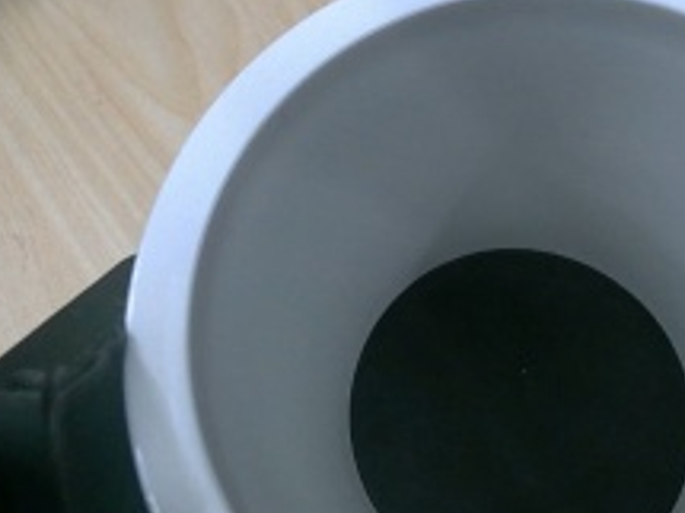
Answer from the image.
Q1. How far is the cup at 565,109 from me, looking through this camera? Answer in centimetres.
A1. 9.3

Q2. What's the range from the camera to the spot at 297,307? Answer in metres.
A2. 0.101

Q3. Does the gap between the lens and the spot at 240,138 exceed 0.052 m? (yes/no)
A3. yes

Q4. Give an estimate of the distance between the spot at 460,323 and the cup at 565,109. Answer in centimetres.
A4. 6.4

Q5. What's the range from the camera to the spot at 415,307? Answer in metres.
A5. 0.150

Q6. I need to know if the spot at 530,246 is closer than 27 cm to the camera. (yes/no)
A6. yes

